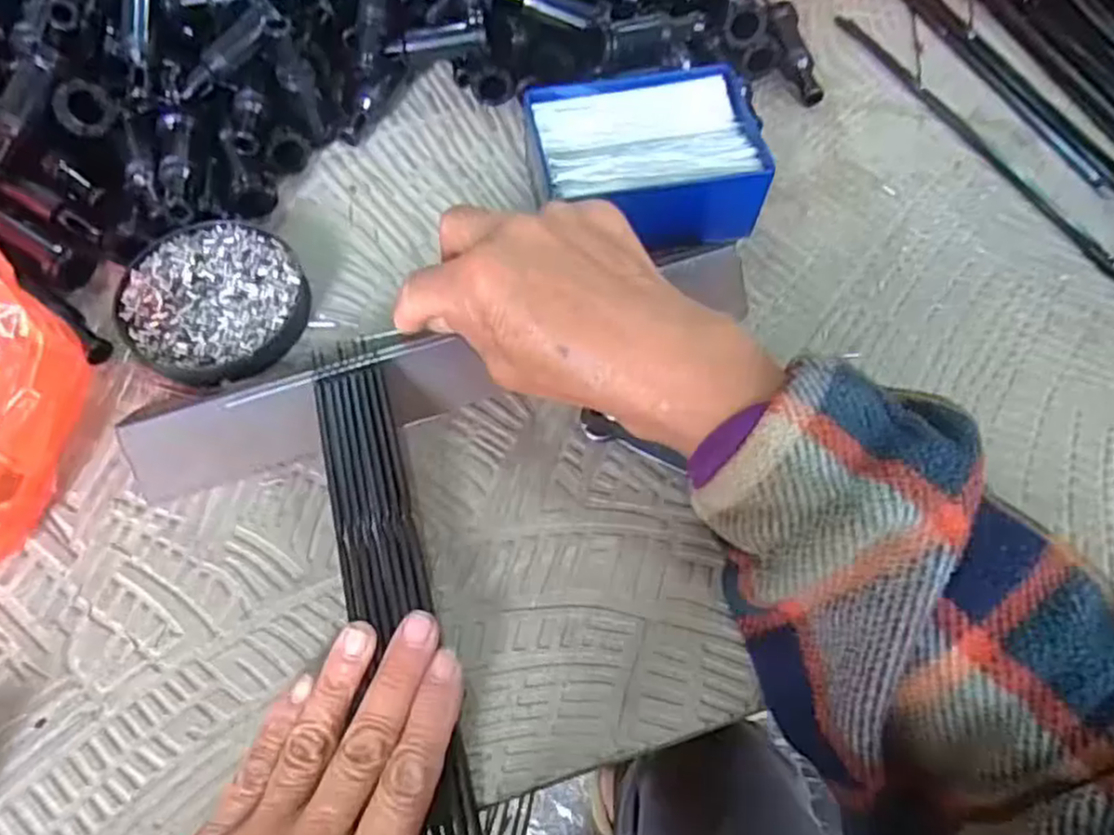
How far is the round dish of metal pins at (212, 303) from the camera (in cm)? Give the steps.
Edges: (114, 302), (311, 302)
Physical span ≈ 9.4 cm
Apparent span = 311 - 114 = 197 px
Focal length ≈ 730 px
Distance from the camera = focal length × physical span / apparent span = 730 × 9.4 / 197 = 34.8 cm
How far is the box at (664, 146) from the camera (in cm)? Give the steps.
Edges: (527, 158), (773, 158)
Physical span ≈ 12.5 cm
Apparent span = 773 - 527 = 246 px
Distance from the camera = focal length × physical span / apparent span = 730 × 12.5 / 246 = 37.1 cm
